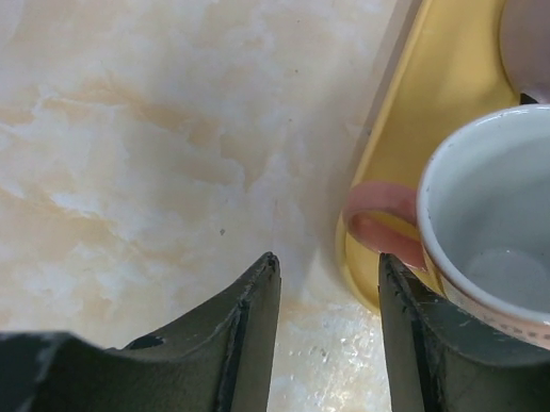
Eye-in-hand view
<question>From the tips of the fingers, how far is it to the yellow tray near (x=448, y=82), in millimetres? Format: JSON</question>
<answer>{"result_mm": 104}</answer>
